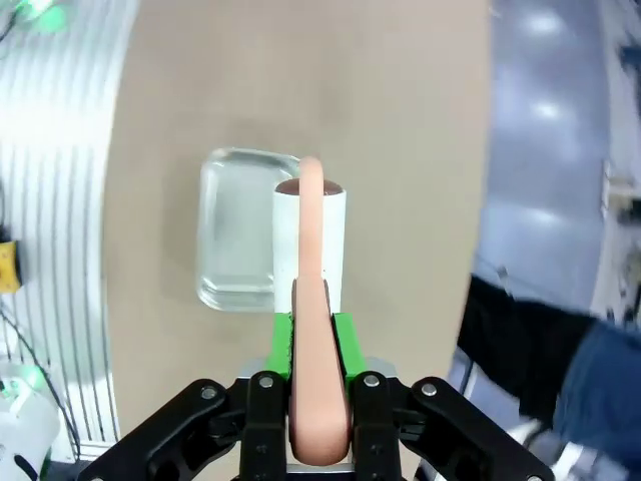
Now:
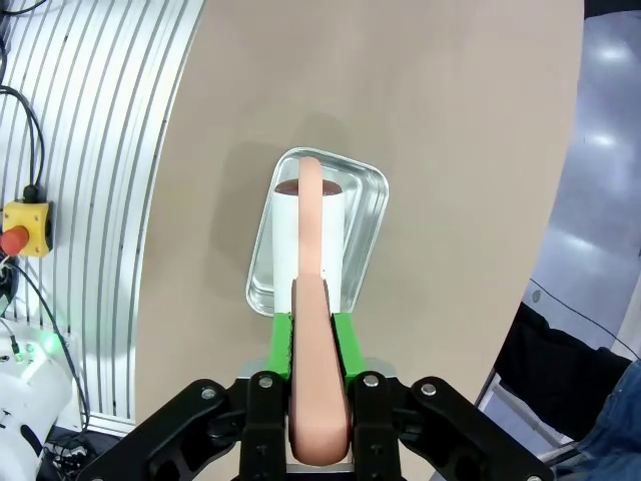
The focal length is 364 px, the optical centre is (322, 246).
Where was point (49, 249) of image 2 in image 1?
[20, 284]
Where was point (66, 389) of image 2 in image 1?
[54, 420]
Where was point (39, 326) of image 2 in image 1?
[20, 361]
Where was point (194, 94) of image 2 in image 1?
[130, 118]
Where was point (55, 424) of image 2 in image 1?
[49, 457]
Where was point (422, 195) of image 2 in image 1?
[351, 179]
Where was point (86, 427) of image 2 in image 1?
[79, 457]
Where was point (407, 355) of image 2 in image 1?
[367, 334]
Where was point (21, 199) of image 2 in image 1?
out of view
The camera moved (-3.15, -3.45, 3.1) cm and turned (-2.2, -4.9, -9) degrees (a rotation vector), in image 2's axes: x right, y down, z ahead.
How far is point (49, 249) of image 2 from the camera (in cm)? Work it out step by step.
Same point in image 1: (20, 284)
Lens distortion: too large to triangulate
Depth by eye ~ 45.9 cm
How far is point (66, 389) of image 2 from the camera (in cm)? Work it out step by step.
Same point in image 1: (54, 420)
Lens distortion: too large to triangulate
Depth by eye ~ 51.6 cm
